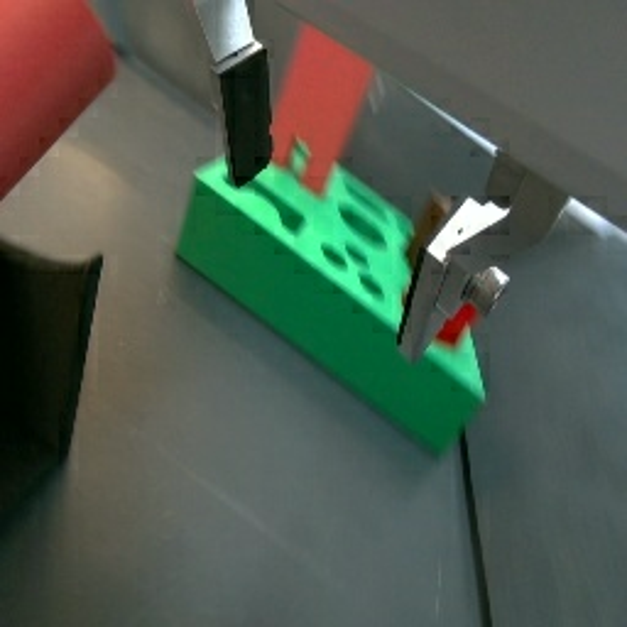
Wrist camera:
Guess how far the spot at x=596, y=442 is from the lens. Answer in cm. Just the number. 25.1
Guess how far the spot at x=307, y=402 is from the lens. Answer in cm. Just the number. 25.0
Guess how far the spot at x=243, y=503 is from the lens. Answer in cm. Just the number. 18.3
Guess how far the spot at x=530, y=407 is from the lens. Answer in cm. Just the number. 29.7
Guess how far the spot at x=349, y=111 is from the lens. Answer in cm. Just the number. 32.3
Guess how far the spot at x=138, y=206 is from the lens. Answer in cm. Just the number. 29.8
